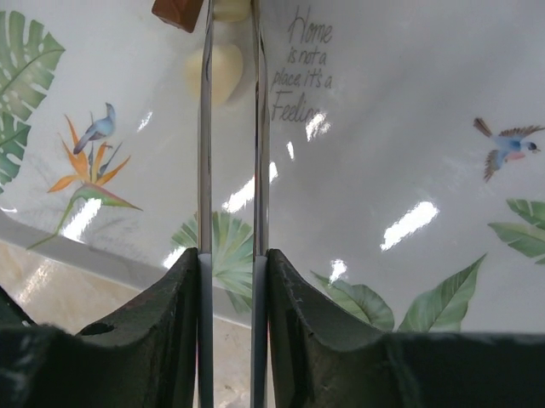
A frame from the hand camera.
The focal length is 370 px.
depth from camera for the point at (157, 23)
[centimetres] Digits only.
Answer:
20.5
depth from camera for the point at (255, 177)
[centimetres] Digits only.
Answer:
20.8
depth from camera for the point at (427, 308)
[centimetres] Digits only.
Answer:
20.9
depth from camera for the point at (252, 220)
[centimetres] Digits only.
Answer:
21.8
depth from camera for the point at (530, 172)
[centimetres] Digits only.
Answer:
18.4
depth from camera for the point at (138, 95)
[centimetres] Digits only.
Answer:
21.7
